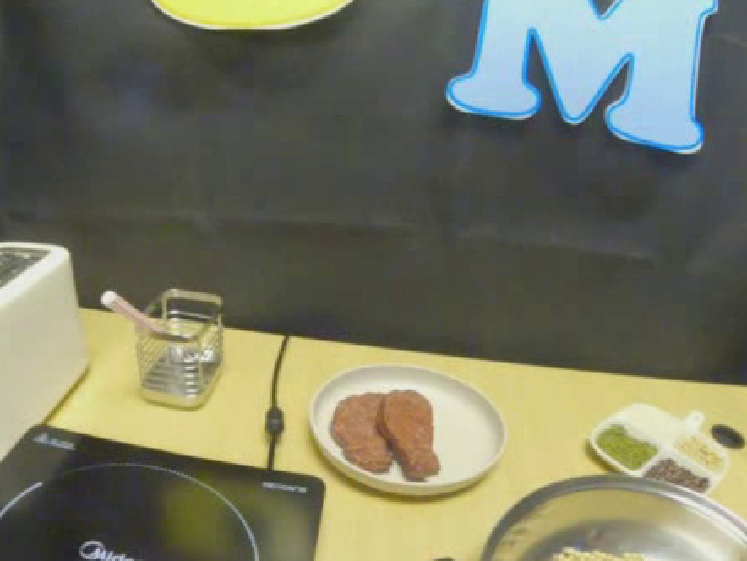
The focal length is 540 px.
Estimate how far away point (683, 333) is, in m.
0.771
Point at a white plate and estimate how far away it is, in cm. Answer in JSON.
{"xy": [470, 424], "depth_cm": 60.7}
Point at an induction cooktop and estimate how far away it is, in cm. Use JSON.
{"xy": [102, 526], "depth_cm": 35.3}
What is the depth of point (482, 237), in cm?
71.6
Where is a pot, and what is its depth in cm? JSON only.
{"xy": [612, 514], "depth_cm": 42.1}
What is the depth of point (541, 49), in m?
0.583
